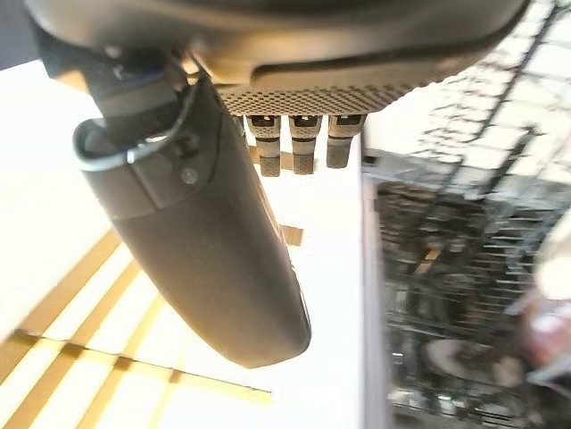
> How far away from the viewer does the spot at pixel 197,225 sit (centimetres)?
5.2 centimetres.
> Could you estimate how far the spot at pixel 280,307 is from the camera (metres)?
Somewhere near 0.074 metres.
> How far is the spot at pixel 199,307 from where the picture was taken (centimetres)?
Approximately 6.3 centimetres.
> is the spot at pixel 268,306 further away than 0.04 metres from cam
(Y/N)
Y
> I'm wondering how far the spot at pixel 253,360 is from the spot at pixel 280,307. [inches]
That's roughly 0.8 inches.
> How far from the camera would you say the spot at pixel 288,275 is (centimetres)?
I'd estimate 7.6 centimetres.
